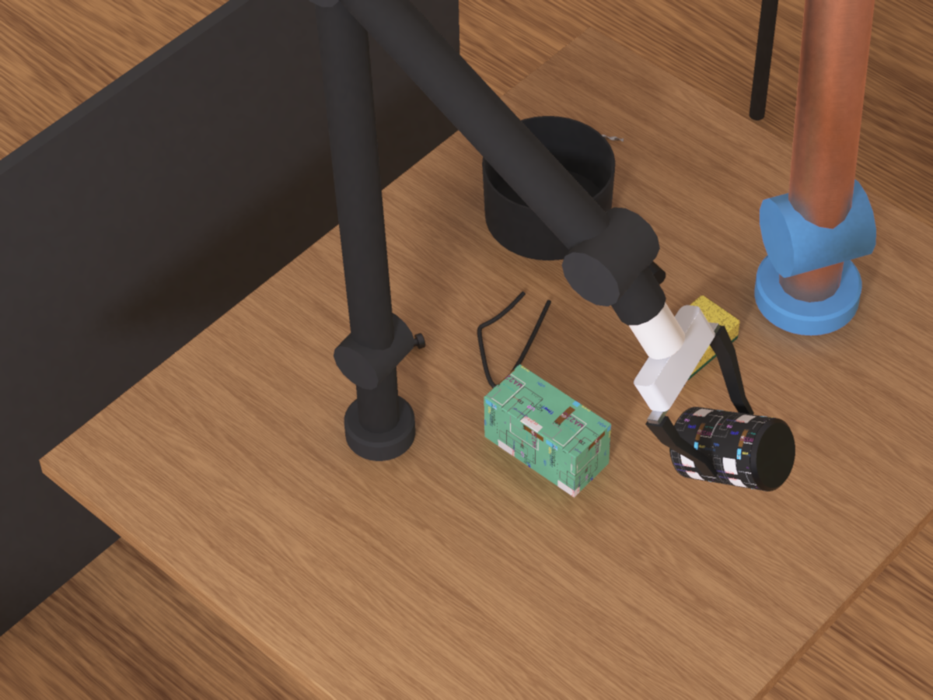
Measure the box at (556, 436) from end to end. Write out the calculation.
Actual size ~ 16.2 cm
Edge pixels: (490, 392), (604, 468)
Size in the image = sqrt((604 - 490)**2 + (468 - 392)**2) = 137 px
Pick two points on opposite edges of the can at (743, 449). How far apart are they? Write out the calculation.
Actual size ~ 11.1 cm
Edge pixels: (684, 440), (794, 458)
Size in the image = sqrt((794 - 684)**2 + (458 - 440)**2) = 111 px
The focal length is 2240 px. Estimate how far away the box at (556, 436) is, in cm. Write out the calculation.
Distance from the camera = focal length * actual size / size in the image = 2240 * 16.2 / 137 = 264.9 cm
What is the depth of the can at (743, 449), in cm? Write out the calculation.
Distance from the camera = focal length * actual size / size in the image = 2240 * 11.1 / 111 = 224.0 cm
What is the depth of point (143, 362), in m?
3.237
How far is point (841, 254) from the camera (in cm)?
270.5
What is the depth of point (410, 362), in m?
2.775
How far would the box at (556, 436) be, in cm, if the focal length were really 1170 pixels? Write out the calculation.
Distance from the camera = focal length * actual size / size in the image = 1170 * 16.2 / 137 = 138.4 cm
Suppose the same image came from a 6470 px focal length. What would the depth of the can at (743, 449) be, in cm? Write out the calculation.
Distance from the camera = focal length * actual size / size in the image = 6470 * 11.1 / 111 = 647.0 cm
